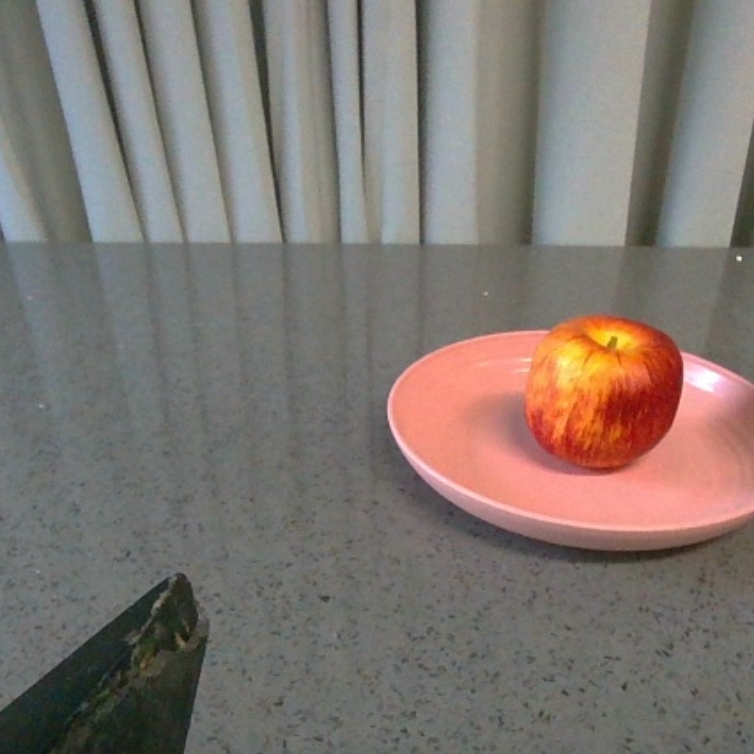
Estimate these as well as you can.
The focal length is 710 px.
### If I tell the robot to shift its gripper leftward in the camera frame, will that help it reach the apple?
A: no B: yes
A

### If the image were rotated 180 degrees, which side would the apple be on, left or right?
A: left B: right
A

